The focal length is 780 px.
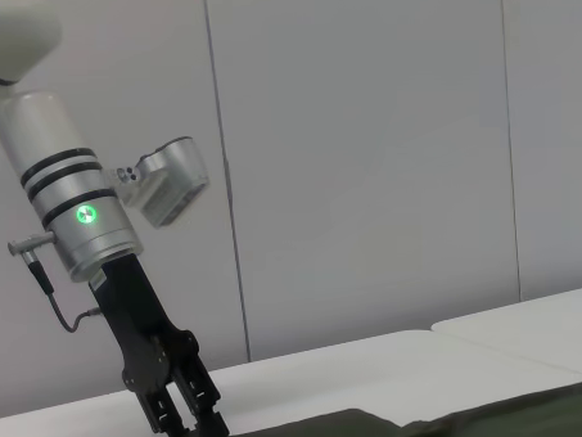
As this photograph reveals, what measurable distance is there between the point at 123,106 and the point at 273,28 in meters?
0.19

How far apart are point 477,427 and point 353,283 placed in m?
0.39

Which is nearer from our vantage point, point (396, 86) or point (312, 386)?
point (312, 386)

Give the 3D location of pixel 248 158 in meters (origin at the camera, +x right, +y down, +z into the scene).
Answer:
(-0.049, -0.069, 0.900)

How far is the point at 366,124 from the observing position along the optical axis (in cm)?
95.1

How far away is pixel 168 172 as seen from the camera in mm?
628

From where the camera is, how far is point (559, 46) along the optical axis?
1.04 m

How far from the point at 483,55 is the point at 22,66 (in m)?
0.62

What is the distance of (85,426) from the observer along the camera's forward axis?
69.3 centimetres

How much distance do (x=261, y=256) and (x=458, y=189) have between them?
279 millimetres

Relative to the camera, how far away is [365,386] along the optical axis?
71.8cm

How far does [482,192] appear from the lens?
39.94 inches

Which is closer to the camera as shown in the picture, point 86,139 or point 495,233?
point 86,139

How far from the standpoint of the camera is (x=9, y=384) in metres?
0.82

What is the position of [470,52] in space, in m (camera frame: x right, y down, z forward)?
(0.229, -0.212, 0.997)

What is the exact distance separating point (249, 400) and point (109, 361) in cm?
21.2

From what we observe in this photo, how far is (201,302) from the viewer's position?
0.89m

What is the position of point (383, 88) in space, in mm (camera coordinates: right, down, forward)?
(113, -159, 957)

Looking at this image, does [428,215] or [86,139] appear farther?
[428,215]

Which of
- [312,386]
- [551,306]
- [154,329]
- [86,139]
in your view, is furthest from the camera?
[551,306]

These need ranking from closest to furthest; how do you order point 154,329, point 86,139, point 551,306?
point 154,329 → point 86,139 → point 551,306

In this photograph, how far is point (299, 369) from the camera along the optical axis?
2.631 feet

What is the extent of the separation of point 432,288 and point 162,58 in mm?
436
